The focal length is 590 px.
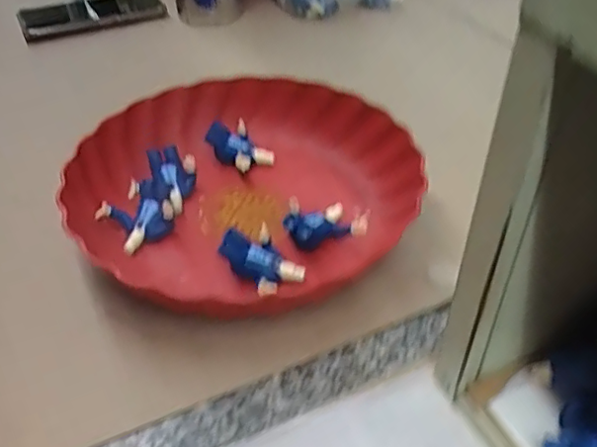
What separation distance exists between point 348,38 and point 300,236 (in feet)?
1.467

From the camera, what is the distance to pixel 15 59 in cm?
74.0

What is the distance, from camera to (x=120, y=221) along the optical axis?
43.3 cm

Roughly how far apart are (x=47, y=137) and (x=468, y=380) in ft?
2.682

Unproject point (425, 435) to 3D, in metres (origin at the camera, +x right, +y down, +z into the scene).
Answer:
(0.067, 0.111, 0.311)

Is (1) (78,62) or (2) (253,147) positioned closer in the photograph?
(2) (253,147)

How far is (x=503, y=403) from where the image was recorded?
0.310 metres

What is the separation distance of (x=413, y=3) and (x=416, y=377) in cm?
55.9

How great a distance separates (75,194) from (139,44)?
0.357m

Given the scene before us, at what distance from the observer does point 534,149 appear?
21.4 centimetres

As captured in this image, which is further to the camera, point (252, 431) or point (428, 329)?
point (428, 329)

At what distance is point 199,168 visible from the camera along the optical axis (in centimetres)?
47.2

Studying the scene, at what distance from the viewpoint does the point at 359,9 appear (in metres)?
0.723

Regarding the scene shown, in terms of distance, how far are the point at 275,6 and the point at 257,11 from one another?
0.023 m

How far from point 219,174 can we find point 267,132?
0.060 m

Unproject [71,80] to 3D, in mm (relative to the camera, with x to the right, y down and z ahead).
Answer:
(-295, -186, 769)

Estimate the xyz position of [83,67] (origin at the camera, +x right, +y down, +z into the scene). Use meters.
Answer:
(-0.269, -0.195, 0.740)

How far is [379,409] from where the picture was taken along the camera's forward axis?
32.1cm

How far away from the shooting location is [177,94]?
0.488 metres

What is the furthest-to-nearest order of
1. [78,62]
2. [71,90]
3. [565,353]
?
[71,90], [78,62], [565,353]

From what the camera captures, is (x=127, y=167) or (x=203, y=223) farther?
(x=127, y=167)

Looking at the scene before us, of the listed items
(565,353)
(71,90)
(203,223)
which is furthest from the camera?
(71,90)

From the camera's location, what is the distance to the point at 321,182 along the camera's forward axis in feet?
1.532
